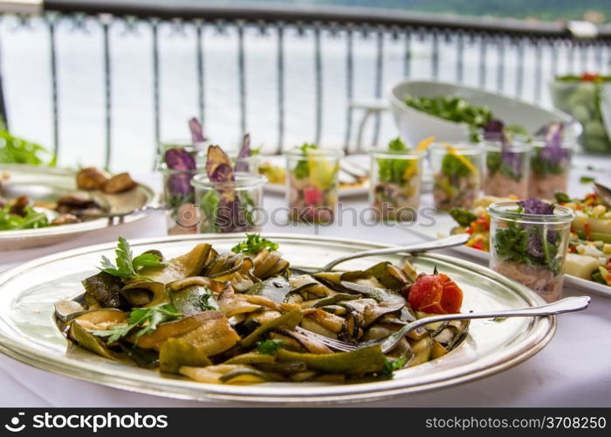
Question: What's the distance from my viewpoint to the parsley sprig at pixel (141, 322)?
Answer: 65.3 cm

Question: is the glass jar with salad at pixel (531, 244) over 10 cm wide
Return a boolean.
Answer: false

Question: What's the actual width across the cherry tomato half?
Answer: 3.4 cm

